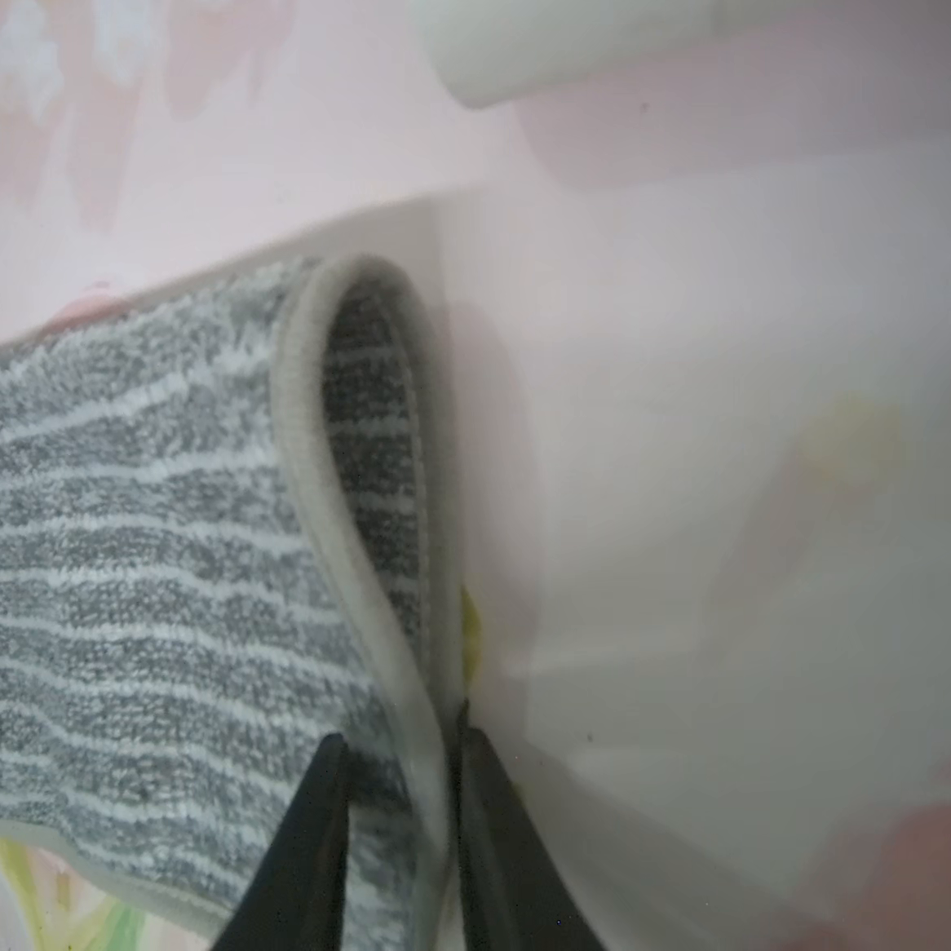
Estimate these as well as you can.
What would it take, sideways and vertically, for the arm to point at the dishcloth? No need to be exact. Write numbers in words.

left seven centimetres, up one centimetre

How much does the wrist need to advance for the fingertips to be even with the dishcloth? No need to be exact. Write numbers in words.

four centimetres

